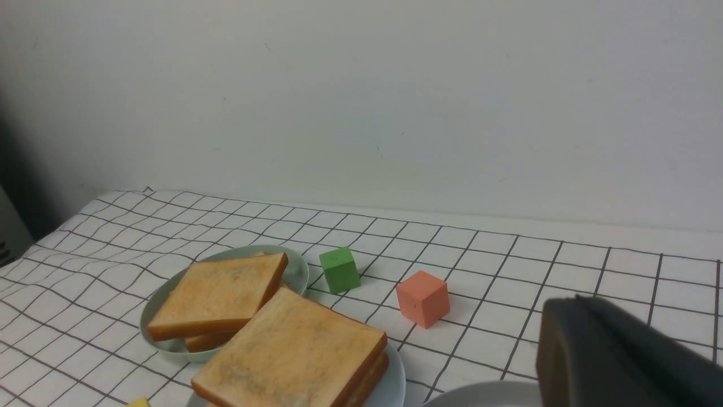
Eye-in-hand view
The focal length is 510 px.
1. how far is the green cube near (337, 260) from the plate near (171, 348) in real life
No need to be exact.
About 7 in.
